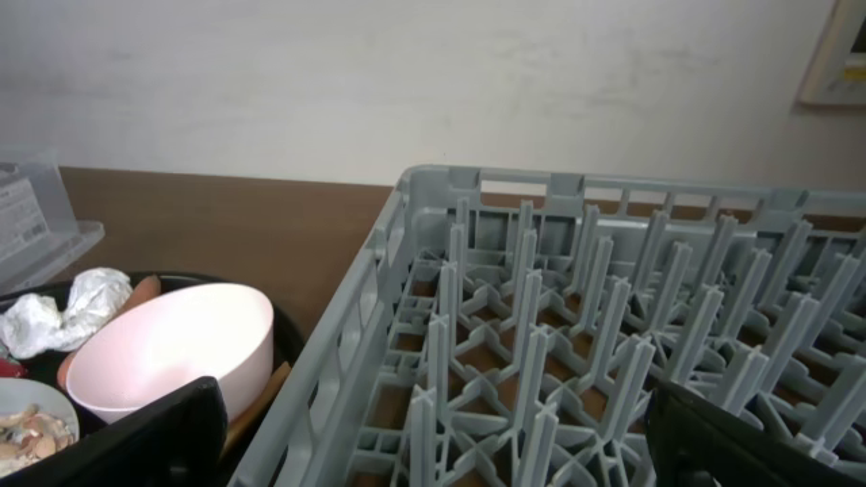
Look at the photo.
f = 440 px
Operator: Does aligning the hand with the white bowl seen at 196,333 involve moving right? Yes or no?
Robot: no
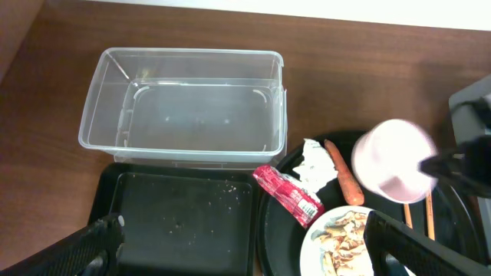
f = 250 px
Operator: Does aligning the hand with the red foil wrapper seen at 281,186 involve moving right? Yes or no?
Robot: yes
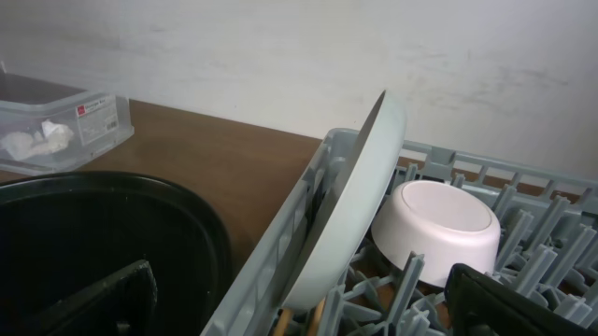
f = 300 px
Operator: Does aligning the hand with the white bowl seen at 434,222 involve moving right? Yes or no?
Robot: yes
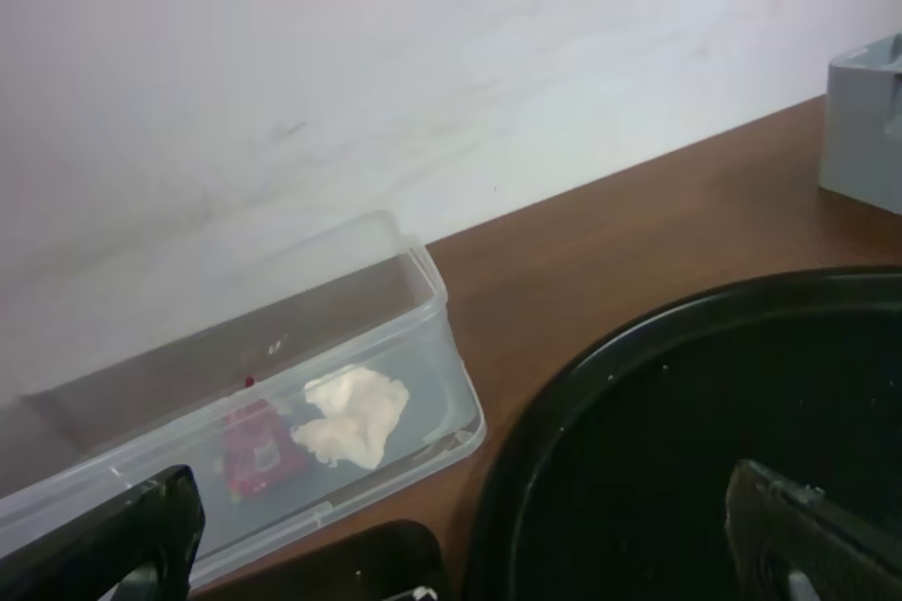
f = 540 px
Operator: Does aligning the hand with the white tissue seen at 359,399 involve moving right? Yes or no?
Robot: no
